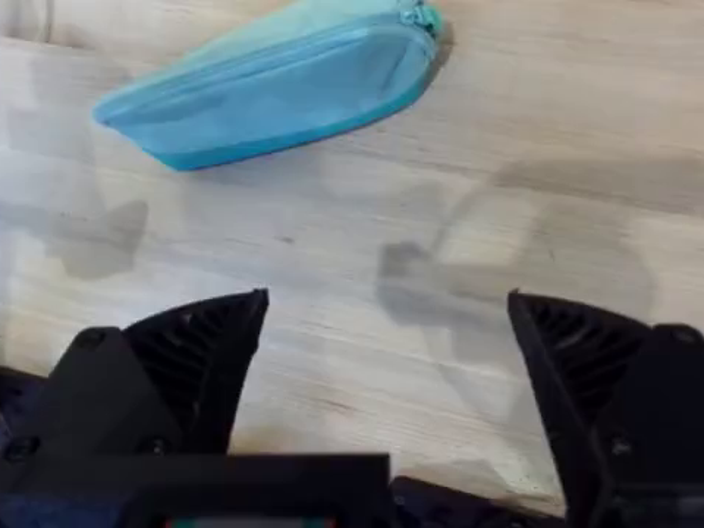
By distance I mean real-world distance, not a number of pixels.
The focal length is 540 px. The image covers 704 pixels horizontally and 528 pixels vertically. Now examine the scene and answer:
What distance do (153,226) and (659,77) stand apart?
40.3 centimetres

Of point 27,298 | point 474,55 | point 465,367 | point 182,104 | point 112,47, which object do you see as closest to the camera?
point 182,104

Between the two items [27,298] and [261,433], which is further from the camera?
[27,298]

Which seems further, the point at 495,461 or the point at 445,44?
the point at 495,461

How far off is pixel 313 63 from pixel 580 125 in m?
0.191

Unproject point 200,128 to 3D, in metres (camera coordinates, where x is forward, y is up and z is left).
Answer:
(0.386, 0.096, 0.107)

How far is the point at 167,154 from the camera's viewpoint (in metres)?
0.415

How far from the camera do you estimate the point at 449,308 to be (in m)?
0.409

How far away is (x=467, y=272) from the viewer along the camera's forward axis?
1.321 ft

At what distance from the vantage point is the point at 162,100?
351 mm

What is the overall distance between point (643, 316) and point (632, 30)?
201mm

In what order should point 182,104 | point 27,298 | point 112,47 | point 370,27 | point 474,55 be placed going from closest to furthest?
point 370,27, point 182,104, point 474,55, point 112,47, point 27,298

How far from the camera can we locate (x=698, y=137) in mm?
354

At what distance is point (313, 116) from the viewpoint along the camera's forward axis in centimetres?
38.2

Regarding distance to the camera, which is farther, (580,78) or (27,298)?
(27,298)

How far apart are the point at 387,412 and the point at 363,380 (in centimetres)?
3.3

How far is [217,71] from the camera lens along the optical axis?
0.334m

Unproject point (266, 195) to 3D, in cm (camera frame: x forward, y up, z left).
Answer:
(43.2, 5.5, 6.8)

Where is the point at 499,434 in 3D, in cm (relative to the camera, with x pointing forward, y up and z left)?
(41.3, -13.3, -11.5)

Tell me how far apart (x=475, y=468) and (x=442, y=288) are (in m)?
0.146

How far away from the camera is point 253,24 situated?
37.6cm

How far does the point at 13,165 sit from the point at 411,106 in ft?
1.147

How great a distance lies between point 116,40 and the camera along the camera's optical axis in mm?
446
